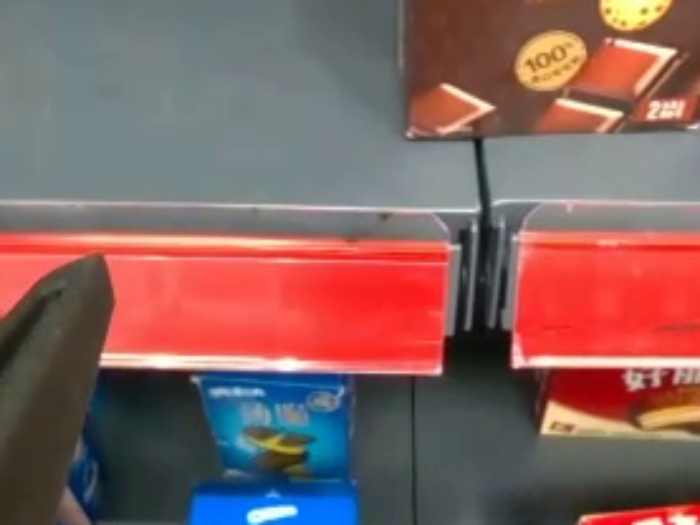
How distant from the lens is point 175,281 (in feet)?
0.800

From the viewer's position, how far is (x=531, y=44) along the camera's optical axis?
0.785ft

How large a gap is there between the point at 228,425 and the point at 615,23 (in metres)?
0.433

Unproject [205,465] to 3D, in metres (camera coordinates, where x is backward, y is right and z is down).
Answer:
(-0.648, -0.115, 0.163)

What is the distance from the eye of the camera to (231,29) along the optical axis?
302 millimetres

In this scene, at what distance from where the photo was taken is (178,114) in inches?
10.69

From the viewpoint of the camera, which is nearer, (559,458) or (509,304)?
(509,304)

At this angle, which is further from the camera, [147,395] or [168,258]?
[147,395]

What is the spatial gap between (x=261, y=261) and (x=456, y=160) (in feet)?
0.223

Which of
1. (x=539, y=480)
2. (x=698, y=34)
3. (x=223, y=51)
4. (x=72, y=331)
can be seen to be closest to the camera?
(x=72, y=331)

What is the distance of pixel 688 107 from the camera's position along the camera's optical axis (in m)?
0.254

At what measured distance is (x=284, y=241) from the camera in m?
0.239

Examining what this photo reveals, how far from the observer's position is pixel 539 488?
635 mm

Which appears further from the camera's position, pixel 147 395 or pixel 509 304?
pixel 147 395

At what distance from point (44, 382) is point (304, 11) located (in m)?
0.237

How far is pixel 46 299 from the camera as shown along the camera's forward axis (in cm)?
10.8

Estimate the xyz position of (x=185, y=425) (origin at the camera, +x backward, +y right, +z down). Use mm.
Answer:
(-671, -135, 135)

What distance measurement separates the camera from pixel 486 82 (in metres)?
0.247

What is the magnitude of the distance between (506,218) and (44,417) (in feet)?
0.551

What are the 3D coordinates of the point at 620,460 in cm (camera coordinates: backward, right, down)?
(-64.6, 21.8, 16.1)

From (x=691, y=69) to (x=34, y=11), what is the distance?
0.231 metres

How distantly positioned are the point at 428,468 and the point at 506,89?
1.497 ft

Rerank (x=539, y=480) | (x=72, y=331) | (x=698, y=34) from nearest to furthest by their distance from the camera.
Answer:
(x=72, y=331) < (x=698, y=34) < (x=539, y=480)
